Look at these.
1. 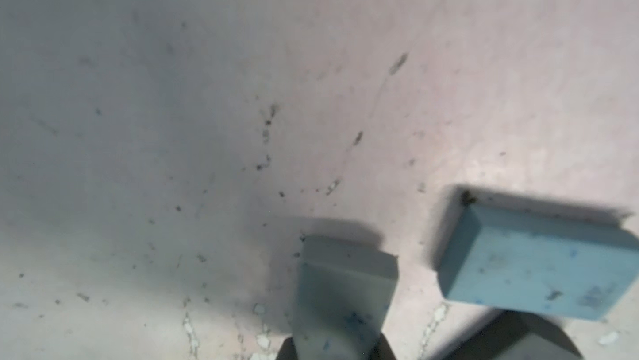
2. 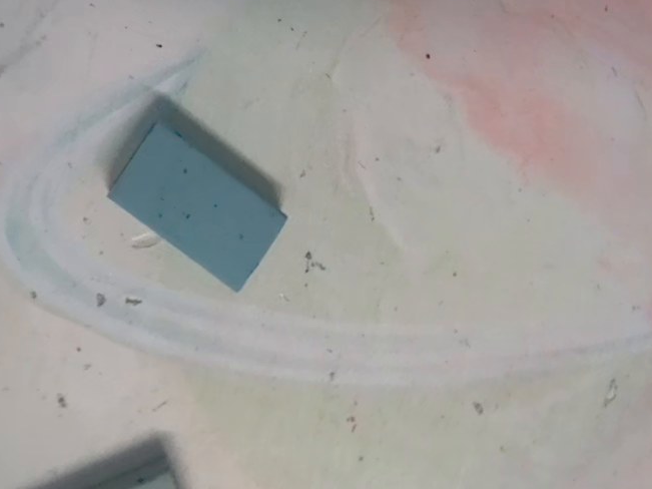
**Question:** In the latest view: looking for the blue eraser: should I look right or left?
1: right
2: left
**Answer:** 2: left

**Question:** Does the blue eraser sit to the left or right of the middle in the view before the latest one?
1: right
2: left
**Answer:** 1: right

